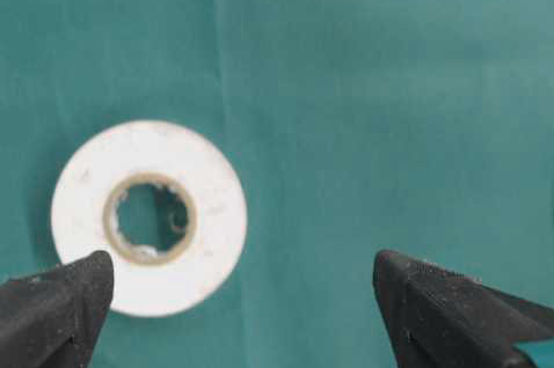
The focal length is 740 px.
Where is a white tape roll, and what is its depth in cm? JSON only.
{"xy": [137, 152], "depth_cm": 28.9}
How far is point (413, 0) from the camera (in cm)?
30.5
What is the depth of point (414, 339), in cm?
14.1
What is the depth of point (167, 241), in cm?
30.9
